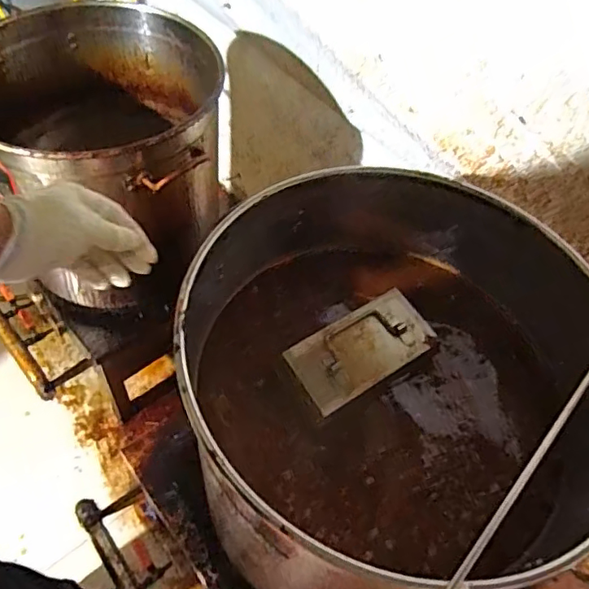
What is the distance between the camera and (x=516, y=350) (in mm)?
850

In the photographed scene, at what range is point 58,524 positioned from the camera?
4.350ft

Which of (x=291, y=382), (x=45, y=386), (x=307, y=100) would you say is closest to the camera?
(x=291, y=382)

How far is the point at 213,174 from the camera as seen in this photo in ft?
3.561

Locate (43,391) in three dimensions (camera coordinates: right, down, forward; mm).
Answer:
(-548, 211, 1193)

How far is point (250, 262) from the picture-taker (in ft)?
2.668

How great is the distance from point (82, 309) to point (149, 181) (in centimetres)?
40.4

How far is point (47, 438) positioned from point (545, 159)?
133.8 cm

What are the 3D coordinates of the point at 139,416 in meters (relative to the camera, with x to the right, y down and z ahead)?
(-0.410, 0.322, 1.455)

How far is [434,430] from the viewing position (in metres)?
0.715

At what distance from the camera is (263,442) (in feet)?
2.270

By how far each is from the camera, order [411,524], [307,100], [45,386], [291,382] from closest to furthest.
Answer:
[411,524], [291,382], [45,386], [307,100]

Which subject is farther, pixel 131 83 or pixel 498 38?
pixel 131 83

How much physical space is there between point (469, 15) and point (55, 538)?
1.409 meters

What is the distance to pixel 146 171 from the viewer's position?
0.886 m

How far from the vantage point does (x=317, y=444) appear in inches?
27.05

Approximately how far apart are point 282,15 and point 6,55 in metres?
0.590

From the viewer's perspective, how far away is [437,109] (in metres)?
1.005

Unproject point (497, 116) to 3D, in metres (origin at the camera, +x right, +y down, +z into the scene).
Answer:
(0.358, -0.314, 0.948)

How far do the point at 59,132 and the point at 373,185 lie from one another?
0.810 metres

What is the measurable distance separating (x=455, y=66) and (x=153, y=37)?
0.608 metres

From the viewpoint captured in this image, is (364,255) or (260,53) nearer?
(364,255)

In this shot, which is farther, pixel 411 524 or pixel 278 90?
pixel 278 90
